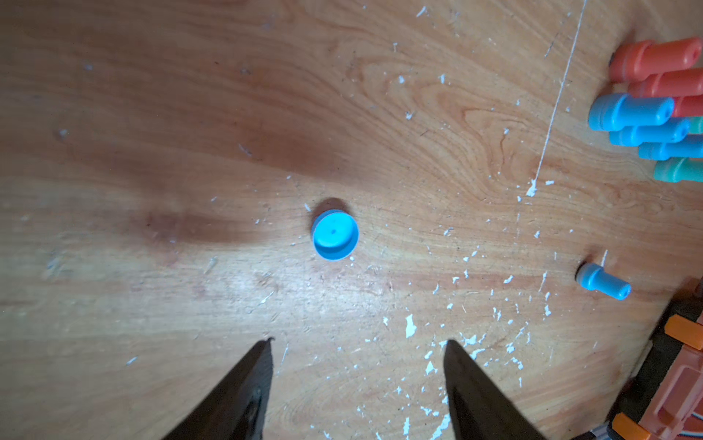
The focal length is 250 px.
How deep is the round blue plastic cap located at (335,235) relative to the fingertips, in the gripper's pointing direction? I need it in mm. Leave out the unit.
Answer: 56
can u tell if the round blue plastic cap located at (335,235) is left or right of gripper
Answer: left
